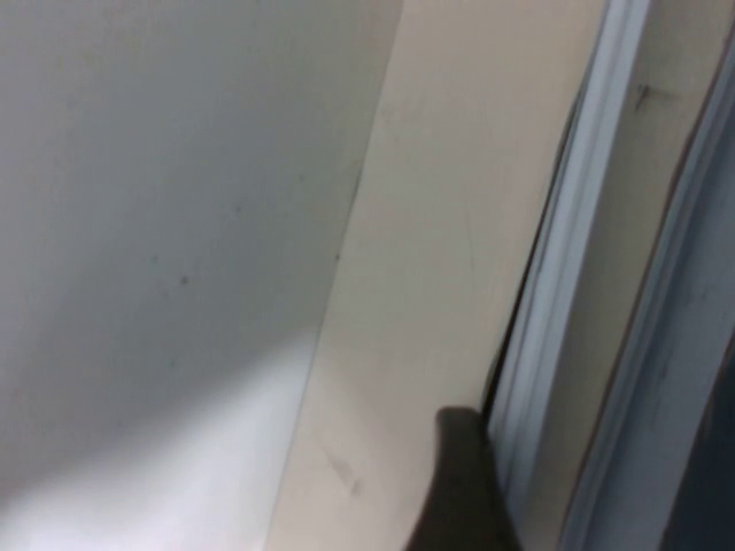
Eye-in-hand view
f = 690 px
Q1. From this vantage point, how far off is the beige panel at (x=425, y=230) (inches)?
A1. approx. 5.1 inches

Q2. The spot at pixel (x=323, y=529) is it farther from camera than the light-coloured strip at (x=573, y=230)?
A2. yep

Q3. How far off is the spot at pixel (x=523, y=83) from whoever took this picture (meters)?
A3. approx. 0.121 meters

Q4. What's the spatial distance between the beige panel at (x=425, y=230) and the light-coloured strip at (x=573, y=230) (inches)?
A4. approx. 1.1 inches

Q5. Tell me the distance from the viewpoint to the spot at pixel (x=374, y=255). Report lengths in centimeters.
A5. approx. 13.4 centimeters

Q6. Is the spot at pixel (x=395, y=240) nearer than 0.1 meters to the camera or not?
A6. nope

